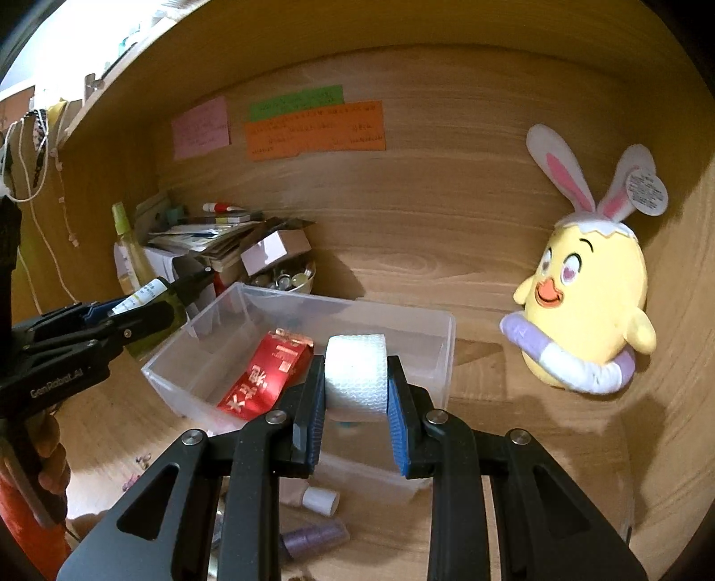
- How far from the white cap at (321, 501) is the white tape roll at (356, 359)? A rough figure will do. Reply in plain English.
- Estimated: 14 cm.
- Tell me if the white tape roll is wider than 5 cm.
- no
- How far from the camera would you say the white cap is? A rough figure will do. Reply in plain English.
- Estimated at 16 cm.
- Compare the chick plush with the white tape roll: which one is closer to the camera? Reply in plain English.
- The white tape roll is closer to the camera.
